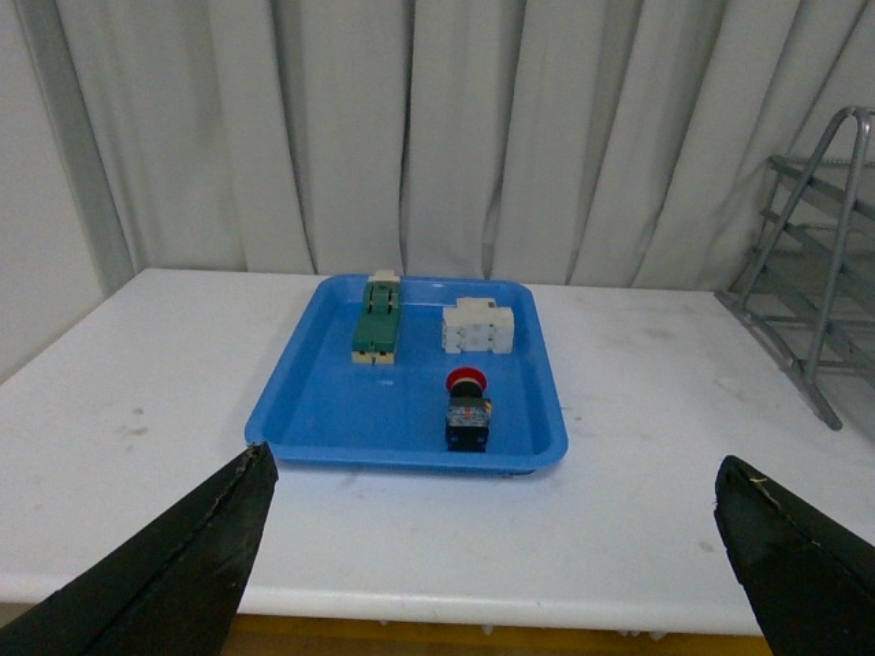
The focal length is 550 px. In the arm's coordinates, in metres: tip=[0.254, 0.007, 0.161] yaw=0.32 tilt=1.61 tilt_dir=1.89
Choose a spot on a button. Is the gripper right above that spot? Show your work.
Button: at (465, 407)
Where the gripper would land: below the image
Offset right in the image ≈ 0.023 m
Offset up in the image ≈ 0.310 m
Image right, in the arm's axes = (cos(yaw), sin(yaw)) = (cos(0.32), sin(0.32)) = (0.949, 0.315)
Image up, in the arm's axes = (-sin(yaw), cos(yaw)) = (-0.315, 0.949)
Move = offset right * image right + offset up * image up = 0.023 * (0.949, 0.315) + 0.310 * (-0.315, 0.949) = (-0.076, 0.301) m
Goal = tip + move = (0.254, 0.007) + (-0.076, 0.301) = (0.178, 0.308) m
Distance to move = sqrt((-0.076)^2 + 0.301^2) = 0.310 m
Lined up (within 0.02 m)? 0.310 >= 0.02, so no
